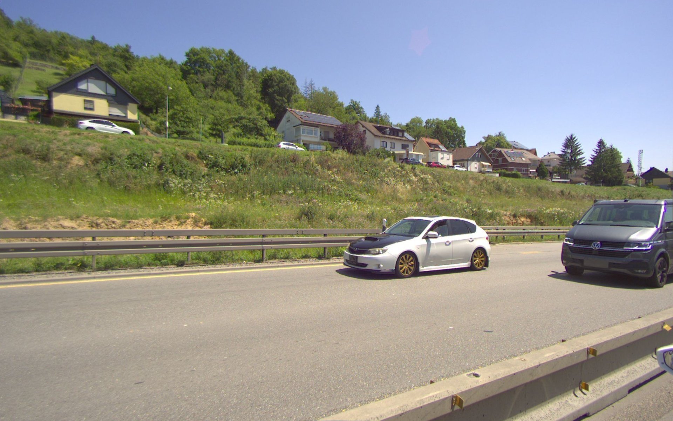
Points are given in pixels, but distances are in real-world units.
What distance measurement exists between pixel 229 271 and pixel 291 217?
767 cm

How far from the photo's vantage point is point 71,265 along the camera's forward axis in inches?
303

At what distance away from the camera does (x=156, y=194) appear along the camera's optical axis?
2276 cm

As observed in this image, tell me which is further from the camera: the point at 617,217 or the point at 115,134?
the point at 115,134

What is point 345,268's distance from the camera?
8837 mm

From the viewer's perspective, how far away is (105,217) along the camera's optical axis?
12839 mm

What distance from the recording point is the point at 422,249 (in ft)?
27.5

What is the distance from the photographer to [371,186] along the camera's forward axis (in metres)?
34.4

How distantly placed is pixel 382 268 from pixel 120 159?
2357cm

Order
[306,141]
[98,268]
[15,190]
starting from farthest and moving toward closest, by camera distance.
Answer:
[306,141] → [15,190] → [98,268]

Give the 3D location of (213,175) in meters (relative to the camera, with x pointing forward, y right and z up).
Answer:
(26.31, -9.55, 2.77)

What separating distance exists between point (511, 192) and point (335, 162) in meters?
36.2

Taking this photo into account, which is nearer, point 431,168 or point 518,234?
point 518,234

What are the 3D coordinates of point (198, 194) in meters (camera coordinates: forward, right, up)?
(24.70, -10.06, 1.28)

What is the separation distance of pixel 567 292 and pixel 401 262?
335 centimetres

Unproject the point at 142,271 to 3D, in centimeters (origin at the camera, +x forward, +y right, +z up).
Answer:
(766, -435, -123)

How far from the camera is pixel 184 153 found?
2871cm

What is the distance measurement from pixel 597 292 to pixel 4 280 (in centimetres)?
1128

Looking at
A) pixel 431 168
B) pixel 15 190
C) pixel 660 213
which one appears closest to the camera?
pixel 660 213

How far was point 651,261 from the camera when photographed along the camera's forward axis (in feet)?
25.9

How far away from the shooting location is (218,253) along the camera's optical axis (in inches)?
365

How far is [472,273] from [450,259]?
615mm

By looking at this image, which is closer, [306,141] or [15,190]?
[15,190]
